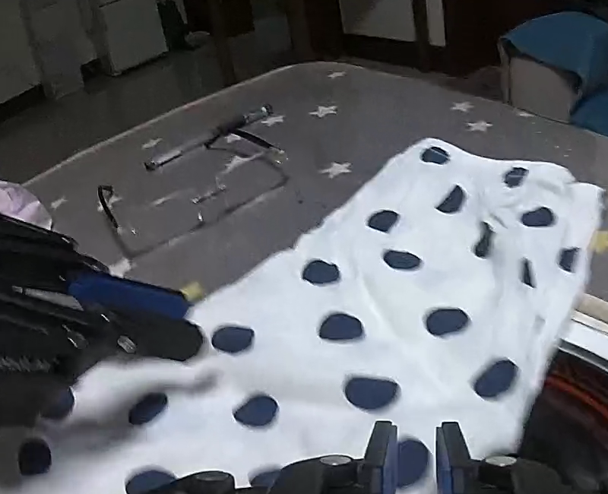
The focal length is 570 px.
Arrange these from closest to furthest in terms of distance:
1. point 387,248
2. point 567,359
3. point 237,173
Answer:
point 567,359, point 387,248, point 237,173

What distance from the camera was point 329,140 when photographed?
0.49 meters

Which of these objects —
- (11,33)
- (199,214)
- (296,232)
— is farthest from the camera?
(11,33)

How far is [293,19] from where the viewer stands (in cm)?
221.4

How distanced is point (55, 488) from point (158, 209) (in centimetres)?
27.1

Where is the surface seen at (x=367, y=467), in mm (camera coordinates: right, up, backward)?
(12, -44, -107)

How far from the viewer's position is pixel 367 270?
0.978 ft

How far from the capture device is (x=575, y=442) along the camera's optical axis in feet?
0.65

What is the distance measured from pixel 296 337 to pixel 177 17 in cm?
488.8

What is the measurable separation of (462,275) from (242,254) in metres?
0.14

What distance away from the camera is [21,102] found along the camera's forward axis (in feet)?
14.21

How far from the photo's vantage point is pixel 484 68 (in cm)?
257.2

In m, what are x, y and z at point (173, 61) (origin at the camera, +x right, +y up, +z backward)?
(-1.085, 1.487, -4.328)

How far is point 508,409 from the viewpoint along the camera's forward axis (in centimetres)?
20.8

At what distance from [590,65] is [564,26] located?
0.13 metres

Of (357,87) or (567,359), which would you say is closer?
(567,359)

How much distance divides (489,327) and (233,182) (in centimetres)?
26.6

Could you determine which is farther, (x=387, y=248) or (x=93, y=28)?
(x=93, y=28)

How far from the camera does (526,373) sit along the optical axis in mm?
220

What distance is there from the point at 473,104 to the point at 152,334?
0.39 meters

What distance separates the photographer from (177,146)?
1.844ft

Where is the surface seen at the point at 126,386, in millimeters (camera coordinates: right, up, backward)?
(-89, -65, -262)

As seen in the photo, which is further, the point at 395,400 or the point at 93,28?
the point at 93,28
